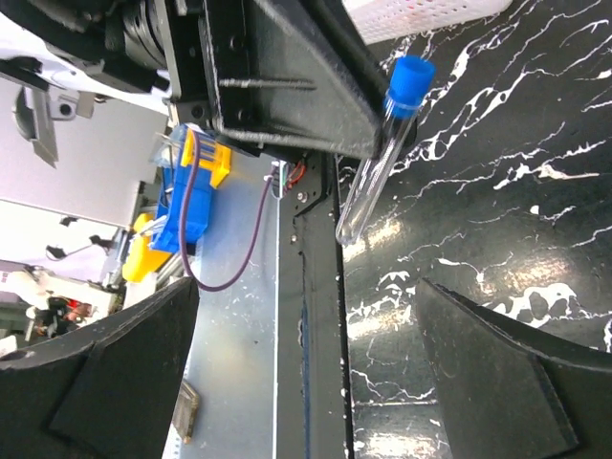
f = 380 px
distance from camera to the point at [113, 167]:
218 cm.
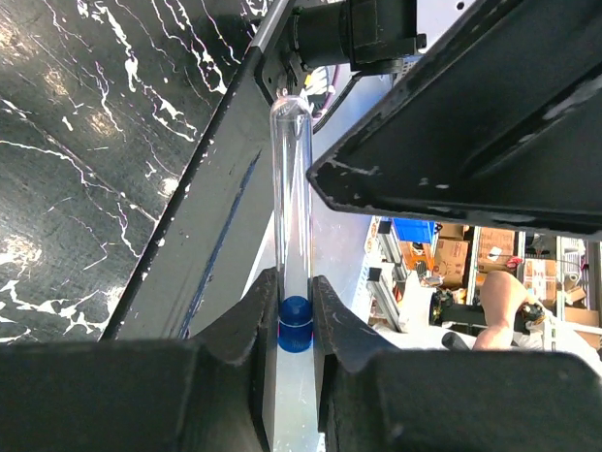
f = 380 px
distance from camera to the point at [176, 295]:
30 cm.
